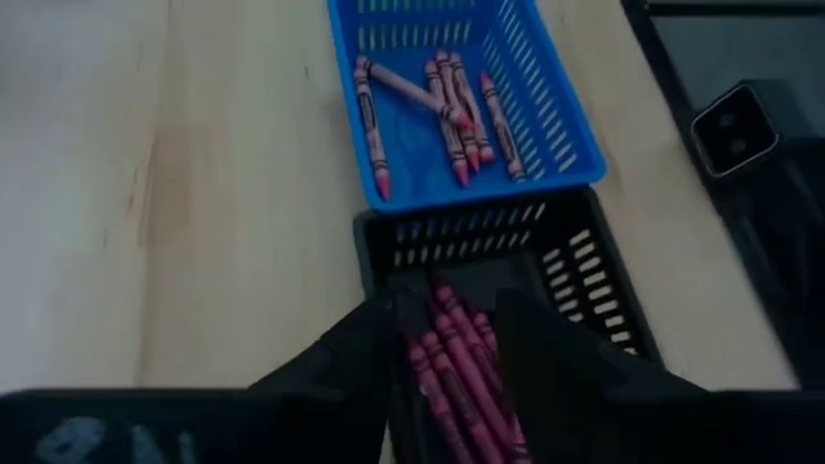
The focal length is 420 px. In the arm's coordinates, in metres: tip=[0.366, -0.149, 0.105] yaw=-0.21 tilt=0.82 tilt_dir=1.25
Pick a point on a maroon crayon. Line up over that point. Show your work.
Maroon crayon: pixel (428, 380)
Spot straight below the gripper: (413, 371)
Error right in the picture ≈ 0.007 m
Error up in the picture ≈ -0.004 m
Picture right, in the arm's axes = (cos(yaw), sin(yaw)) = (cos(-0.21), sin(-0.21)) = (0.978, -0.208)
Picture up, in the arm's axes = (-sin(yaw), cos(yaw)) = (0.208, 0.978)
Move = error right · picture right + error up · picture up = 0.007 · (0.978, -0.208) + (-0.004) · (0.208, 0.978) = (0.006, -0.005) m
Target = tip + move = (0.366, -0.149) + (0.006, -0.005) = (0.372, -0.154) m
Length of the move = √(0.006² + (-0.005)²) = 0.008 m
Lined up to begin with (within 0.02 m)? 0.008 < 0.02, so yes
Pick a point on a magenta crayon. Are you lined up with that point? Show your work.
Magenta crayon: pixel (433, 77)
Spot straight below the gripper: (413, 371)
Error right in the picture ≈ 0.011 m
Error up in the picture ≈ 0.178 m
Picture right, in the arm's axes = (cos(yaw), sin(yaw)) = (cos(-0.21), sin(-0.21)) = (0.978, -0.208)
Picture up, in the arm's axes = (-sin(yaw), cos(yaw)) = (0.208, 0.978)
Move = error right · picture right + error up · picture up = 0.011 · (0.978, -0.208) + 0.178 · (0.208, 0.978) = (0.048, 0.172) m
Target = tip + move = (0.366, -0.149) + (0.048, 0.172) = (0.414, 0.023) m
Length of the move = √(0.048² + 0.172²) = 0.179 m
Lined up (within 0.02 m)? 0.179 ≥ 0.02, so no
